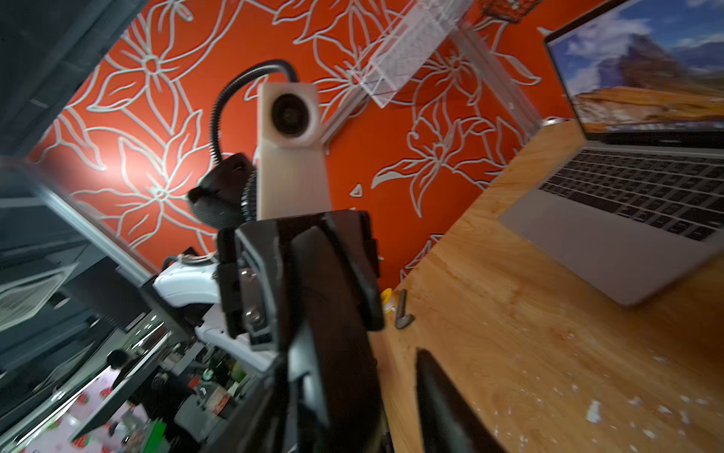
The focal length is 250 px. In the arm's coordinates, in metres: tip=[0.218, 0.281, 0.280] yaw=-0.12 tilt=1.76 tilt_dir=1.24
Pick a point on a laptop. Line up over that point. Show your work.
Laptop: pixel (587, 238)
Spot straight below the gripper: (356, 365)
Gap right in the picture: about 0.216 m
Gap up in the picture: about 0.269 m
Picture right, in the arm's axes = (cos(yaw), sin(yaw)) = (cos(-0.12), sin(-0.12)) = (0.993, -0.120)
Picture up, in the arm's axes = (-sin(yaw), cos(yaw)) = (0.120, 0.993)
Move = gap right * picture right + gap up * picture up = 0.216 * (0.993, -0.120) + 0.269 * (0.120, 0.993) = (0.247, 0.241) m
New position = tip + move = (0.218, 0.281) + (0.247, 0.241) = (0.465, 0.522) m
Distance to move = sqrt(0.247^2 + 0.241^2) = 0.345 m
Lined up already (within 0.02 m)? 0.345 >= 0.02, so no
